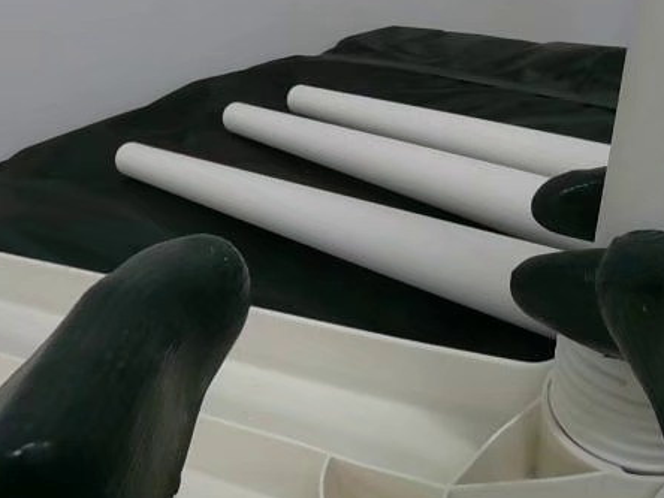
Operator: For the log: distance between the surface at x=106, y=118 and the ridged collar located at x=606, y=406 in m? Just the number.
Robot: 0.54
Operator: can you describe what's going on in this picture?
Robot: dark gripper fingers are around an upright white tube at the corner of a cream plastic piece, with three more white tubes lying on a black cloth behind it.
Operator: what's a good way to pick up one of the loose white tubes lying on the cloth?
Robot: grip it across its middle
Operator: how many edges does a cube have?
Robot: a cube has 12 edges.
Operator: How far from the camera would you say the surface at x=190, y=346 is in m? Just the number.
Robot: 0.08
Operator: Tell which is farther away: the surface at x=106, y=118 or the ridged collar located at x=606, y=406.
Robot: surface at x=106, y=118
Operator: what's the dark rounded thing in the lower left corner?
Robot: a gripper finger
